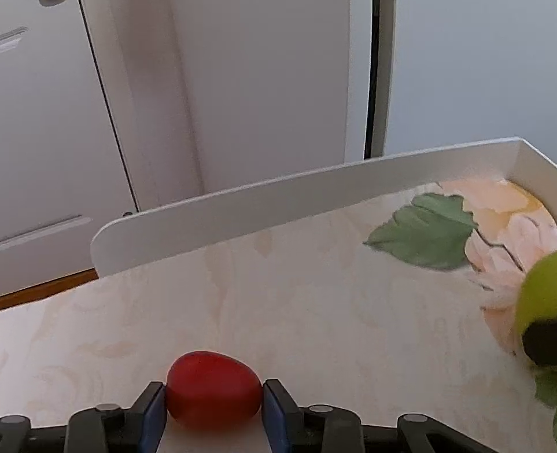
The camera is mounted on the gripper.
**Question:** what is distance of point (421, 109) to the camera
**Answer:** 12.1 in or so.

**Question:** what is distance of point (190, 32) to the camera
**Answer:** 29.6 in or so.

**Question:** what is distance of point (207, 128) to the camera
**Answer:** 34.2 in or so.

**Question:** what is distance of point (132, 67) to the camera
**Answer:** 36.8 in or so.

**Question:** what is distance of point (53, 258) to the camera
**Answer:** 46.0 in or so.

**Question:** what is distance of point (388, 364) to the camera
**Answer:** 6.8 in or so.

